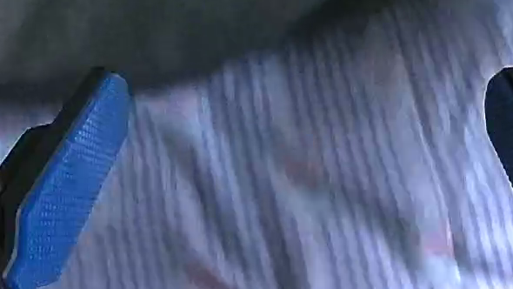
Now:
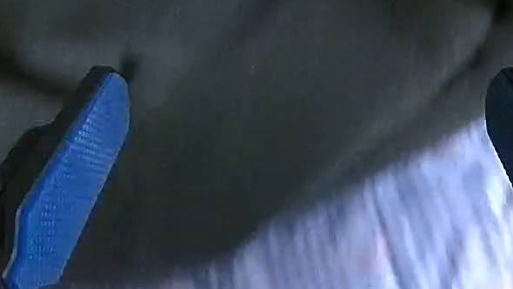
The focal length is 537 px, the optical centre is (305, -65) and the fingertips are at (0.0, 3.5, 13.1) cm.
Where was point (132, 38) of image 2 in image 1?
out of view
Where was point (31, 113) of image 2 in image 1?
out of view
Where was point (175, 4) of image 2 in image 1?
out of view
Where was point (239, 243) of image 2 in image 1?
[256, 43]
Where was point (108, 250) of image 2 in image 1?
[119, 51]
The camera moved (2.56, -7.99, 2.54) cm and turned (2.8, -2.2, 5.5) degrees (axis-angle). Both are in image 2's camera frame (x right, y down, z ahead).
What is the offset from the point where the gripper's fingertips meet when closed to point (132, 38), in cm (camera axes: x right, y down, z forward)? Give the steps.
In image 1: out of view, so can't triangulate
Estimated depth ≈ 28.5 cm
Right of the camera ≈ -9.7 cm
Down from the camera ≈ 5.8 cm
From the fingertips = (right, down, depth) − fingertips = (-9.7, 5.8, 28.5) − (0.0, 3.5, 13.1) = (-9.7, 2.3, 15.4) cm
Is that point where the fingertips would close? no
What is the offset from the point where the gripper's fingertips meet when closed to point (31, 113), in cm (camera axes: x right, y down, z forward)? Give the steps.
In image 1: out of view, so can't triangulate
Estimated depth ≈ 25.8 cm
Right of the camera ≈ -15.2 cm
Down from the camera ≈ 9.9 cm
From the fingertips = (right, down, depth) − fingertips = (-15.2, 9.9, 25.8) − (0.0, 3.5, 13.1) = (-15.2, 6.4, 12.7) cm
Is that point where the fingertips would close? no
